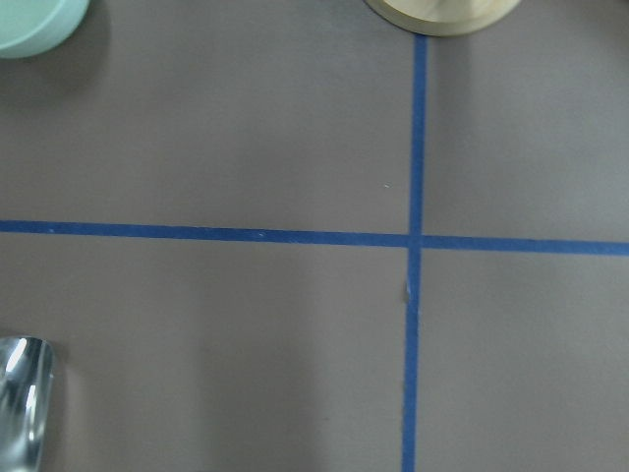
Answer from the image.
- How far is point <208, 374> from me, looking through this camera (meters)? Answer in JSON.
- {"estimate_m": 0.356}
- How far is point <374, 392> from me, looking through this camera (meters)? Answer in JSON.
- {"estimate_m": 0.348}
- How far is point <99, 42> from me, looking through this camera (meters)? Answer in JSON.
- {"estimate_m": 0.365}
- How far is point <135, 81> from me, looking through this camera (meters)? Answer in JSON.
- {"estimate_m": 0.363}
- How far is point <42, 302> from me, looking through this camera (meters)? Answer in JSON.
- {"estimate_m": 0.365}
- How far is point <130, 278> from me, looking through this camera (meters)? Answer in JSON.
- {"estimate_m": 0.361}
